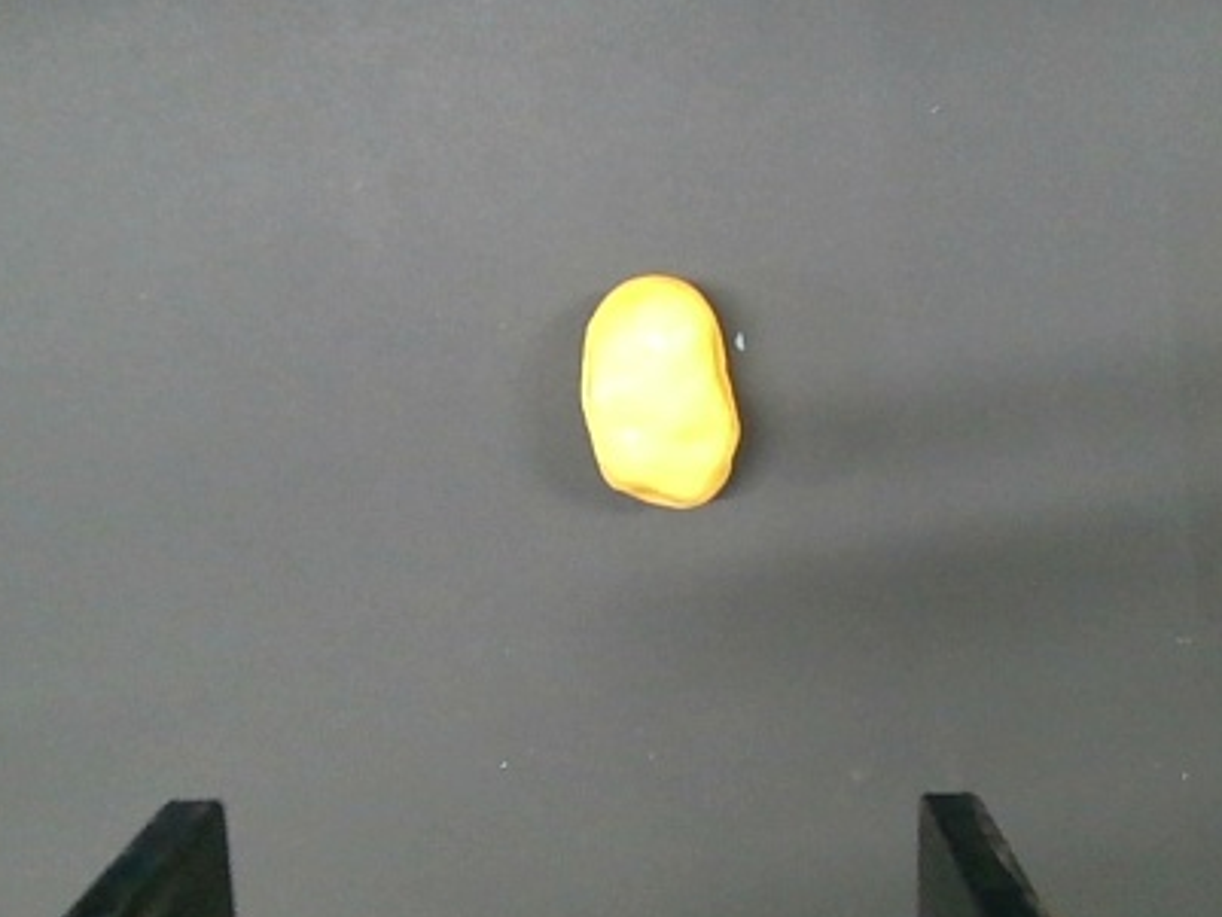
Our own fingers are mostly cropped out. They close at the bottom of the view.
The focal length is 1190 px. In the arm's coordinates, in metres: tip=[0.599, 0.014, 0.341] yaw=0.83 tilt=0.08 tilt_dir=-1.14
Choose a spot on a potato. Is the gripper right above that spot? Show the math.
Potato: pixel (662, 388)
Where the gripper would land: (650, 464)
Error right in the image: about 0.006 m
Error up in the image: about 0.029 m
Image right, in the arm's axes = (cos(yaw), sin(yaw)) = (cos(0.83), sin(0.83)) = (0.675, 0.738)
Image up, in the arm's axes = (-sin(yaw), cos(yaw)) = (-0.738, 0.675)
Move = error right * image right + error up * image up = 0.006 * (0.675, 0.738) + 0.029 * (-0.738, 0.675) = (-0.017, 0.024) m
Goal = tip + move = (0.599, 0.014) + (-0.017, 0.024) = (0.582, 0.038) m
Length of the move = sqrt((-0.017)^2 + 0.024^2) = 0.029 m
Lined up (within 0.02 m)? 0.029 >= 0.02, so no
